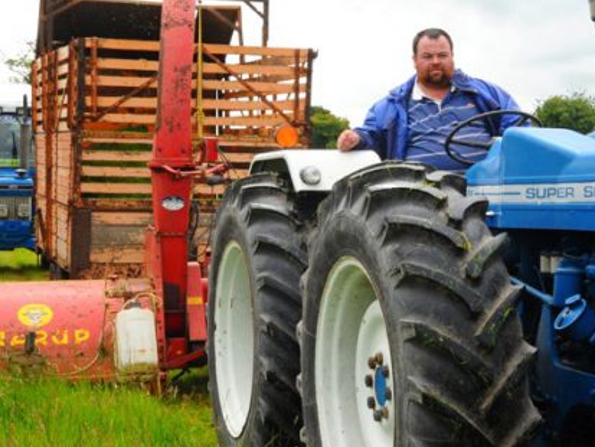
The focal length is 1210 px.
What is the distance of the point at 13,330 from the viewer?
6.63 m

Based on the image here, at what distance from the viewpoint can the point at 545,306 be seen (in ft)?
12.7

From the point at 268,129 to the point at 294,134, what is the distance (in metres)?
5.66

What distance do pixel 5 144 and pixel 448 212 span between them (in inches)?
519

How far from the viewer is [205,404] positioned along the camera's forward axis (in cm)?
659

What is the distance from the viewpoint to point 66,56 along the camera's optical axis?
12.3 meters

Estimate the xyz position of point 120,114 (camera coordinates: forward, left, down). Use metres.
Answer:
(11.89, 1.70, -1.05)

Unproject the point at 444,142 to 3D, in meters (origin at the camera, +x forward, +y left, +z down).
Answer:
(4.85, -0.59, -0.33)

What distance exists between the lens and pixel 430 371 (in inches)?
126

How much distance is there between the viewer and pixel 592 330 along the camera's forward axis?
3.73 metres

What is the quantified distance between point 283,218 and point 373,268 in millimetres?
1444

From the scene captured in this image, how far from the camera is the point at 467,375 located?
318 centimetres

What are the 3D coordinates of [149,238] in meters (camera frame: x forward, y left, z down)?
(6.96, 0.84, 0.09)

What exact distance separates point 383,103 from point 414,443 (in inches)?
93.4

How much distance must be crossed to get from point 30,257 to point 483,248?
1517cm

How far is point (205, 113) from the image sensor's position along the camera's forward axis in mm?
12134

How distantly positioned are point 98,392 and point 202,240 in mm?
4354

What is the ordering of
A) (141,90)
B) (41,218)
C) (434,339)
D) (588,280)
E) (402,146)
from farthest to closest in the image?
1. (41,218)
2. (141,90)
3. (402,146)
4. (588,280)
5. (434,339)

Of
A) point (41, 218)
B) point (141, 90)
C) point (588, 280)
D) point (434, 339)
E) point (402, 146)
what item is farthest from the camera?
point (41, 218)

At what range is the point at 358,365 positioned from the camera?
4.01 meters

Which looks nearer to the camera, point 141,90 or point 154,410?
point 154,410

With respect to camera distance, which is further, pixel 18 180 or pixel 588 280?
pixel 18 180

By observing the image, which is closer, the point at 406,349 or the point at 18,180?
the point at 406,349
